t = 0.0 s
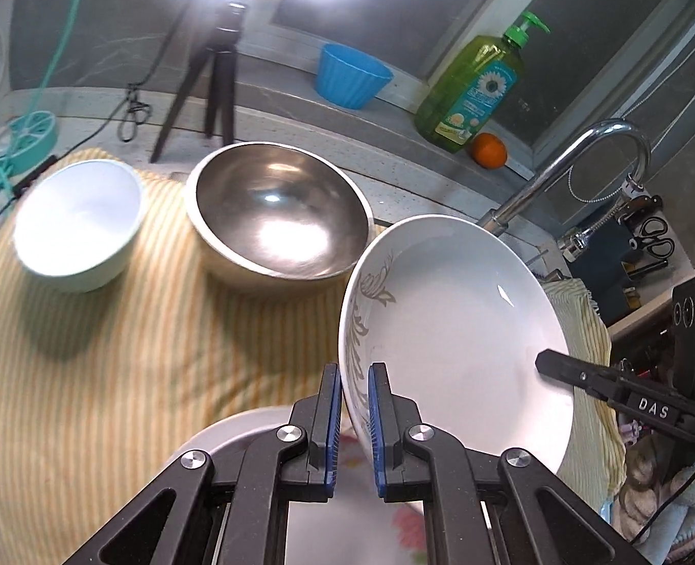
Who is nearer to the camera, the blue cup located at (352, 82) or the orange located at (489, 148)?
blue cup
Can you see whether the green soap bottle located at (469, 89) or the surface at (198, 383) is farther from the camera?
green soap bottle located at (469, 89)
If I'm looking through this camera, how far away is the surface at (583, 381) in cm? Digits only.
15.6
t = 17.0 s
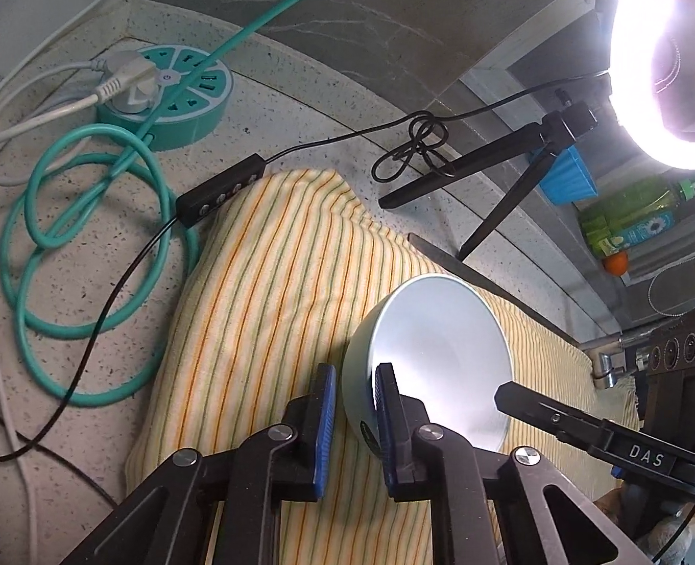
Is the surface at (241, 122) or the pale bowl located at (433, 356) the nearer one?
pale bowl located at (433, 356)
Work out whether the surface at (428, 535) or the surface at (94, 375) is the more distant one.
surface at (428, 535)
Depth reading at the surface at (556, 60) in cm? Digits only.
27.6
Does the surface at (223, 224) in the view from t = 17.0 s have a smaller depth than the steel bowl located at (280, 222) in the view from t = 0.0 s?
Yep
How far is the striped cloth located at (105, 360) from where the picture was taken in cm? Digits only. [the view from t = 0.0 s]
16.7
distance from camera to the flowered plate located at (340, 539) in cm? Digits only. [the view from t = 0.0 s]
16.3
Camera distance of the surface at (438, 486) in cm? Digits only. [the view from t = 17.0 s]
5.8
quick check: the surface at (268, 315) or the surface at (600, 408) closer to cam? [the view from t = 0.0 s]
surface at (268, 315)
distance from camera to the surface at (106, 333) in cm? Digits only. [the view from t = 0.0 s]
17.6
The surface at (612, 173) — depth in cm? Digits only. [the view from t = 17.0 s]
39.7
